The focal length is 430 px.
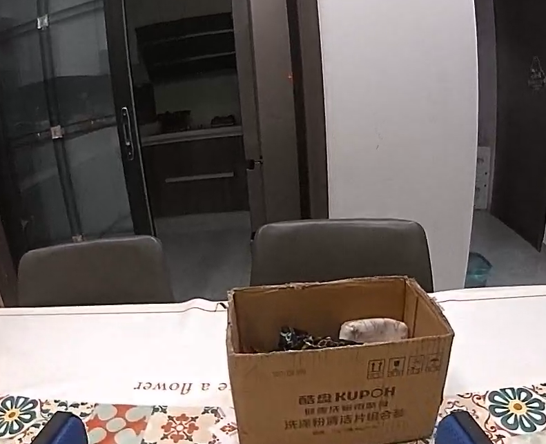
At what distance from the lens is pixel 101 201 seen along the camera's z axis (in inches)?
68.47

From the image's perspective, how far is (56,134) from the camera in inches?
64.04

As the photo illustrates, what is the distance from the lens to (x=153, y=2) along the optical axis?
10.581ft

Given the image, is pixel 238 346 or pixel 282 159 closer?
pixel 238 346

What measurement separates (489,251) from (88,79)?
2.670 m

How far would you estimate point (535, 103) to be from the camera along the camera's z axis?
2694 mm

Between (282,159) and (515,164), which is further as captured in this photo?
(515,164)

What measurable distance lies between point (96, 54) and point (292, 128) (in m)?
0.852

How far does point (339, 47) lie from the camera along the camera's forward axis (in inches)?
55.60

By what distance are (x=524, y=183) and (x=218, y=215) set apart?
2557 millimetres

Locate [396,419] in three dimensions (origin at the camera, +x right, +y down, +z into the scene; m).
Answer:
(0.139, 0.212, 0.416)

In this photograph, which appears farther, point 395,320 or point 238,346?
point 395,320

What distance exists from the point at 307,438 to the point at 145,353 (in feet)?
1.121

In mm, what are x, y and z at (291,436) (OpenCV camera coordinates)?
(21, 229, 416)

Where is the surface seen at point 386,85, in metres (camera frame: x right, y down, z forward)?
(0.406, -0.501, 1.446)

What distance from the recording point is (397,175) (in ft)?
5.071

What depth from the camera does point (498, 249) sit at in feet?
9.031

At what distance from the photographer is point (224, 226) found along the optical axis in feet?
11.236

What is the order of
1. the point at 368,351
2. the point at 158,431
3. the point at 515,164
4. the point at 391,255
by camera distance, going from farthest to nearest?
the point at 515,164 → the point at 391,255 → the point at 158,431 → the point at 368,351

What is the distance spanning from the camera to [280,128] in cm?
170.0

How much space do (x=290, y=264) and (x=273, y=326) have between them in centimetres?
33.5

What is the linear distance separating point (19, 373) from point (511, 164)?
11.798 ft

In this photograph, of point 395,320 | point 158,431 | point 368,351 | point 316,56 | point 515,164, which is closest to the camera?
point 368,351
